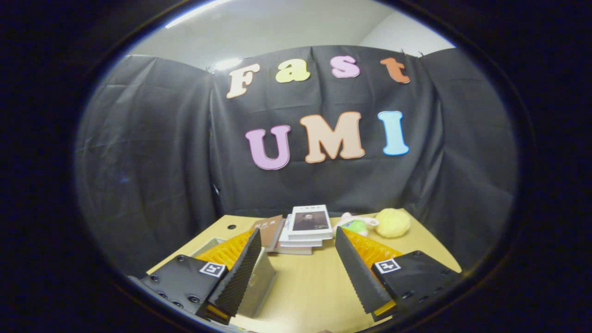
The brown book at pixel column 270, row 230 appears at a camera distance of 0.614 meters.
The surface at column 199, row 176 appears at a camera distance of 0.929 meters.
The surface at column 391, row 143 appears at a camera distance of 0.800 meters.
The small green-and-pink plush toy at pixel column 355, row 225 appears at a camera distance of 0.539 meters.
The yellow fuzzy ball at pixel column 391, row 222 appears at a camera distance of 0.525 meters.
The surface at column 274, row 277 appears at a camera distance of 0.394 meters.
